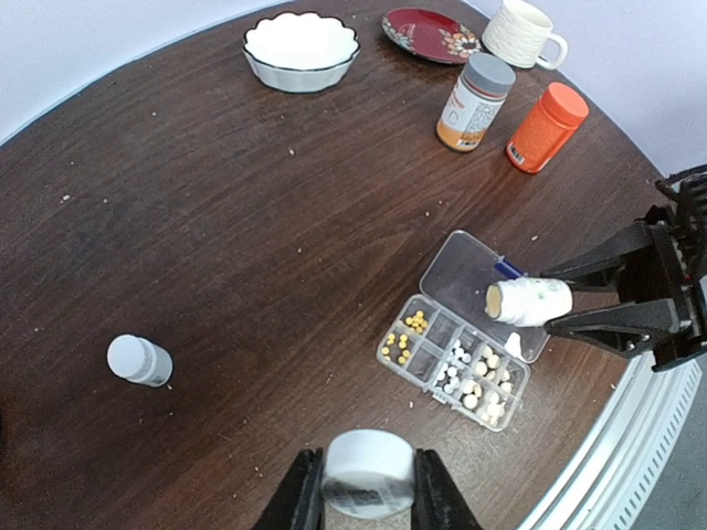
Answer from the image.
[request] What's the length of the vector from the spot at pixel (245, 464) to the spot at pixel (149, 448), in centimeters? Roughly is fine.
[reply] I'd say 8 cm.
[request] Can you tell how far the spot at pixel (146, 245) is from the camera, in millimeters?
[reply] Depth: 300 mm.
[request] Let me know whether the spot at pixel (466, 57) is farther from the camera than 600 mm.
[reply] nope
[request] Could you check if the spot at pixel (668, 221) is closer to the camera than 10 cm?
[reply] nope
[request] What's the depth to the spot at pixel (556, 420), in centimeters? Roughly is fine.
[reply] It's roughly 30 cm from the lens.
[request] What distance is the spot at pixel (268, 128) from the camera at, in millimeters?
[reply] Approximately 371 mm.
